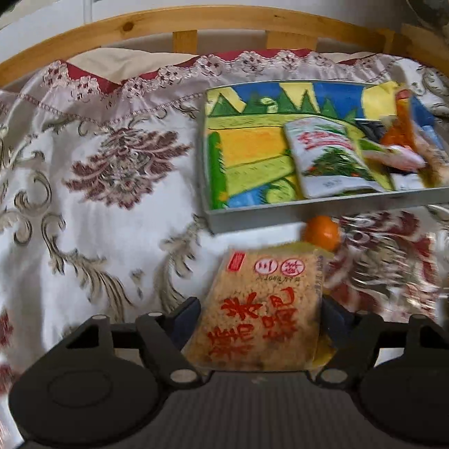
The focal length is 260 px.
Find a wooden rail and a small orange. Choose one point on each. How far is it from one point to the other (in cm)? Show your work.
Wooden rail: pixel (187, 24), depth ~ 33.6 cm
Small orange: pixel (321, 231), depth ~ 21.6 cm
Gap across the image ~ 43.5 cm
Depth gap = 33.6 - 21.6 = 12.0 cm
Distance = sqrt(gap across the image**2 + depth gap**2) = sqrt(43.5**2 + 12.0**2) = 45.1 cm
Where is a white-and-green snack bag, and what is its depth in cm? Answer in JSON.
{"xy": [329, 155], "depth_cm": 25.9}
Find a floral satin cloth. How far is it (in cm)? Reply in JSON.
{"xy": [101, 207], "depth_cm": 23.5}
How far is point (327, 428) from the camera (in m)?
0.042
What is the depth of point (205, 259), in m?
0.215
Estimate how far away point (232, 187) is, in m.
0.270
